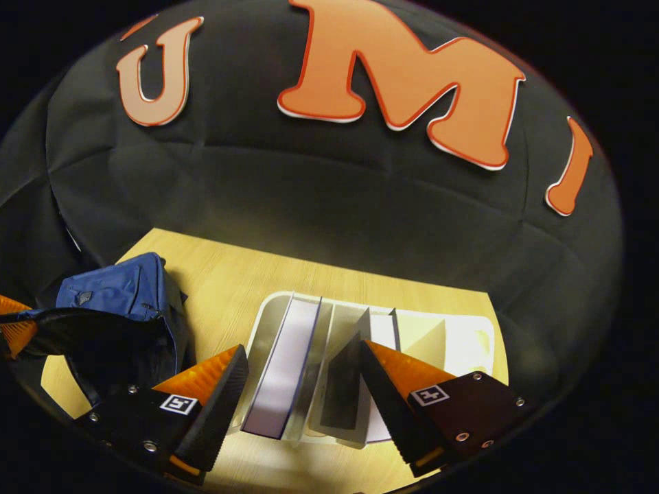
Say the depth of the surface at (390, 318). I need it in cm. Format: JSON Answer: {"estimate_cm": 20.2}
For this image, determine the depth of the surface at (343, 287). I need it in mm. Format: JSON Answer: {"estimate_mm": 503}
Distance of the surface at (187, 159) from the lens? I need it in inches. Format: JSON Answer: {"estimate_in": 13.0}
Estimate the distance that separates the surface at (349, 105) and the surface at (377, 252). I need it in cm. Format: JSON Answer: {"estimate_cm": 34.4}
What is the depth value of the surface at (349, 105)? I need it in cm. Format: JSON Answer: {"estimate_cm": 23.4}
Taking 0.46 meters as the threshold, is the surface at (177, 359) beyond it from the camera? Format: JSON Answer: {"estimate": false}
